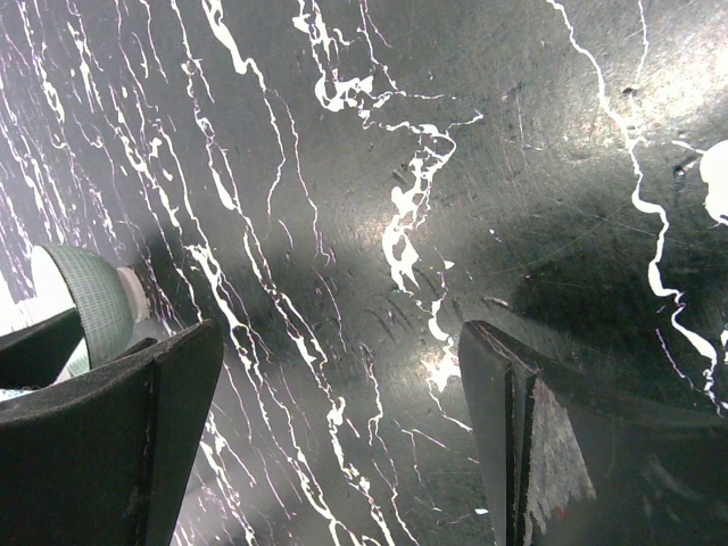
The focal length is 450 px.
the camera and pixel (139,122) less than 17 centimetres apart? (Y/N)

N.

Please give distance of pixel (139,122) from pixel (174,276). Report lengths in centimetres. Tell me briefly.

The distance from pixel (139,122) to pixel (174,276) is 10.8 centimetres.

Is it pixel (328,350) or pixel (449,398) that's farther from the camera? Tell me briefly.

Ranking pixel (328,350) and pixel (449,398) by depth, the farther comes out as pixel (328,350).

Tell me by how much pixel (408,295) is farther from the camera than pixel (60,491). Report lengths in centimetres. Tell me briefly.

From the viewpoint, pixel (408,295) is farther than pixel (60,491) by approximately 11.8 centimetres.

Please determine how far apart pixel (328,350) and pixel (216,261) are. Report lengths in centimetres. Tell me briefly.

The estimated distance from pixel (216,261) to pixel (328,350) is 10.1 centimetres.

